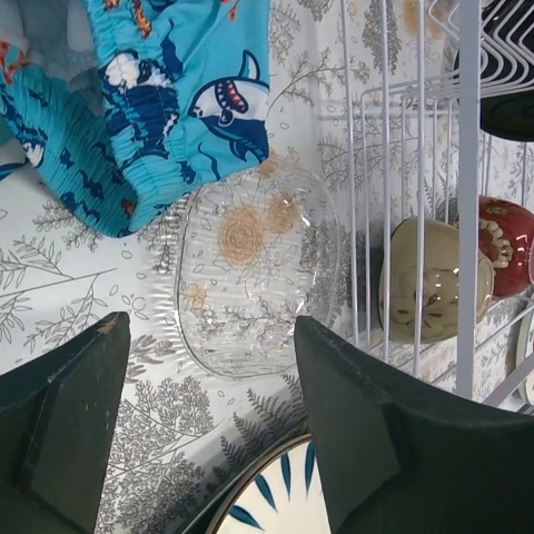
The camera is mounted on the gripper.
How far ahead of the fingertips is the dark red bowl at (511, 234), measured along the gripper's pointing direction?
around 8.2 in
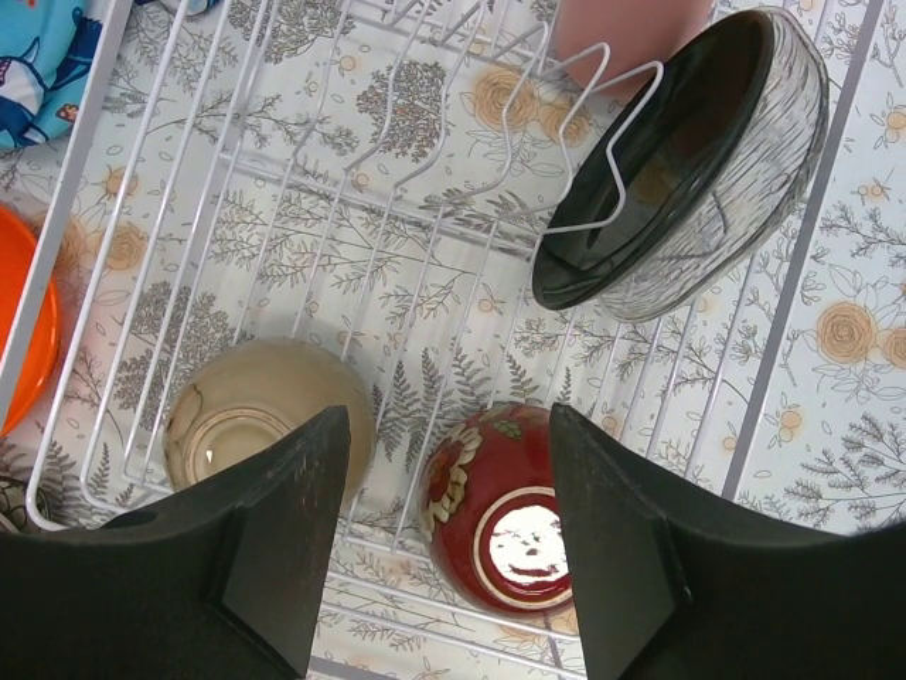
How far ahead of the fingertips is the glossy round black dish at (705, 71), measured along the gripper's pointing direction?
around 6.3 in
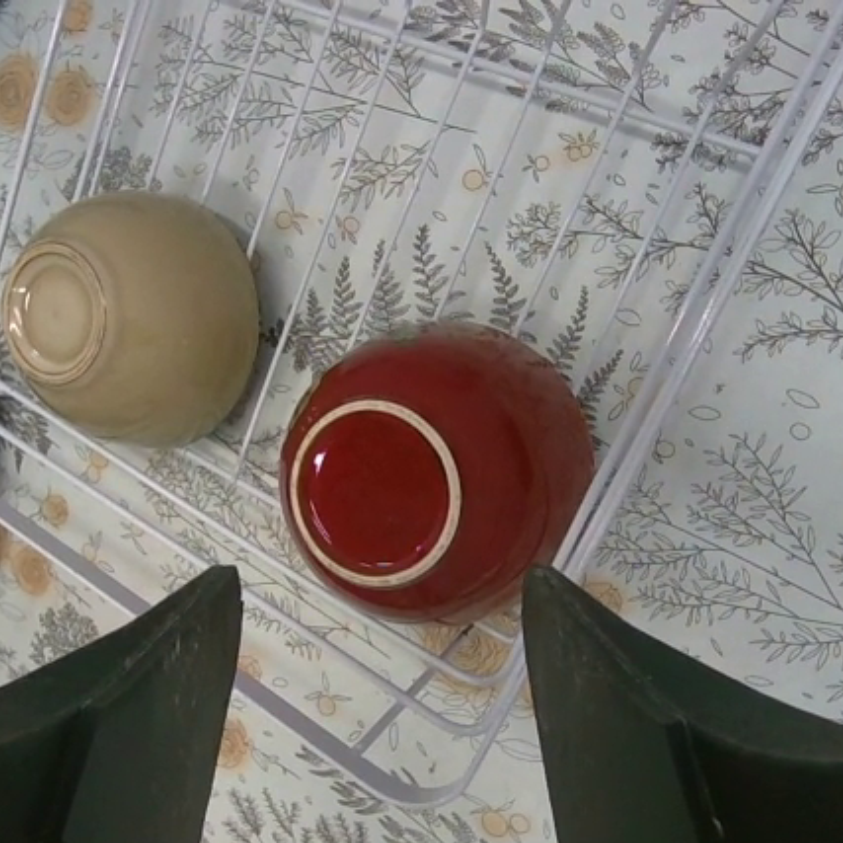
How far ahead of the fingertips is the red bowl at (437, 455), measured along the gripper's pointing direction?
around 3.0 in
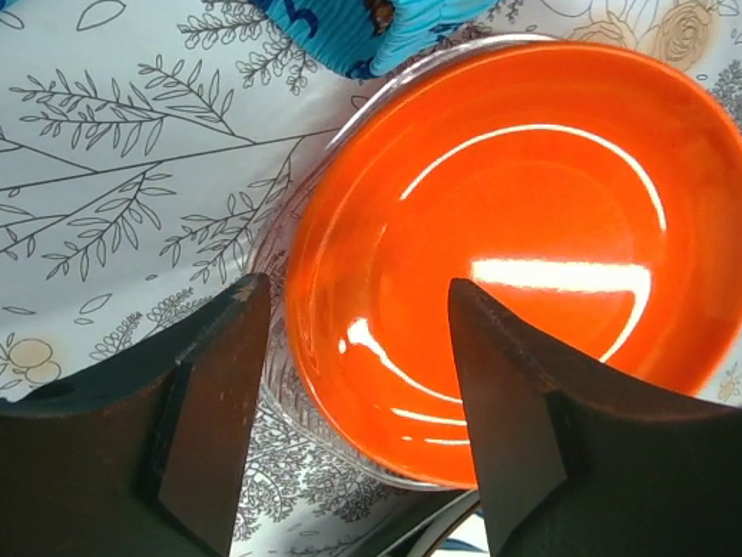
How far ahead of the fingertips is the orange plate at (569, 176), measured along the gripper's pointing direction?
around 1.9 in
